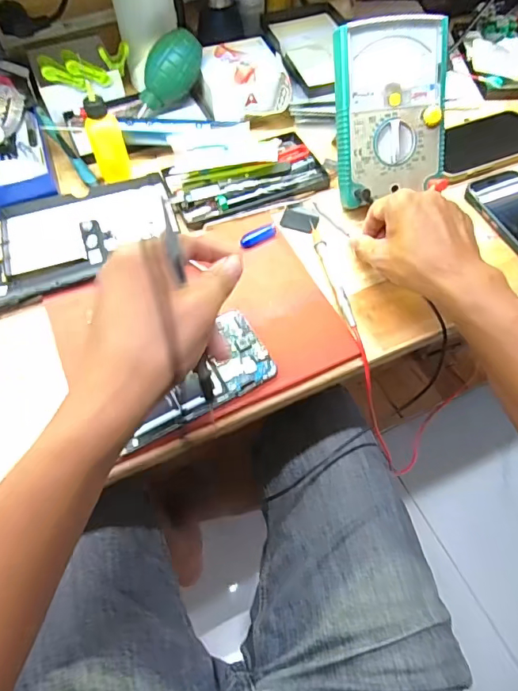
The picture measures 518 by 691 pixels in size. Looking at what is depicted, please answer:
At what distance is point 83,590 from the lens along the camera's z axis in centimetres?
40.8

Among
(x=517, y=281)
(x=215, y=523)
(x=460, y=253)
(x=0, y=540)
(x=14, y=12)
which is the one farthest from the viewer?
(x=215, y=523)

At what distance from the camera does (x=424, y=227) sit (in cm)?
37.1

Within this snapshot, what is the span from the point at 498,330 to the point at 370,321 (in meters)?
0.121

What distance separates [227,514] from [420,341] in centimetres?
57.9

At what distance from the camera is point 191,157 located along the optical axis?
1.774 feet

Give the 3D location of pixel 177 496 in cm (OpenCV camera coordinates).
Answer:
(-14.9, 27.6, 83.3)

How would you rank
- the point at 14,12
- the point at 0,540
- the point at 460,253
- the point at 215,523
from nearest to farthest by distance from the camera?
the point at 0,540 < the point at 460,253 < the point at 14,12 < the point at 215,523

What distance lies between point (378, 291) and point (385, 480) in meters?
0.212

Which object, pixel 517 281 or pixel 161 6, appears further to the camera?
pixel 161 6

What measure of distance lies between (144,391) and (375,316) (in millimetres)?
271

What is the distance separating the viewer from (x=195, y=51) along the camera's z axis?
0.562 metres

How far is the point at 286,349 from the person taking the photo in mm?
410

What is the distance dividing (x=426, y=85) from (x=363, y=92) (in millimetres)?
64

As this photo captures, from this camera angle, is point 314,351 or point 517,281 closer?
point 314,351

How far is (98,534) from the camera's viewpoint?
42.8 centimetres

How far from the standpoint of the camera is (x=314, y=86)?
53.6cm

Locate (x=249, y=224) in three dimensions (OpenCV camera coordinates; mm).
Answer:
(-10, -130, 491)

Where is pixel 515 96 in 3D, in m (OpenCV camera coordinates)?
(0.345, -0.335, 0.613)

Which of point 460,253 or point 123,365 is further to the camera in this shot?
point 460,253

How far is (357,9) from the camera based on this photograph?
2.202 feet

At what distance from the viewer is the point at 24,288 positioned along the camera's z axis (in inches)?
17.02

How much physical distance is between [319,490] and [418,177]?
34.9 centimetres
